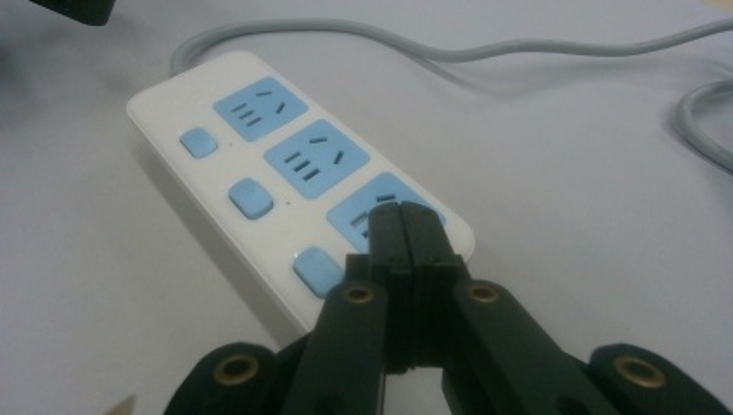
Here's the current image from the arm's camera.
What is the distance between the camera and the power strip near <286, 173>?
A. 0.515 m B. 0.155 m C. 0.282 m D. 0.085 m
B

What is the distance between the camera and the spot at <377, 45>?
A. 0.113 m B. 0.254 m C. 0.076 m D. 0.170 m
B

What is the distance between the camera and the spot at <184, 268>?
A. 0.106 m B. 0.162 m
B

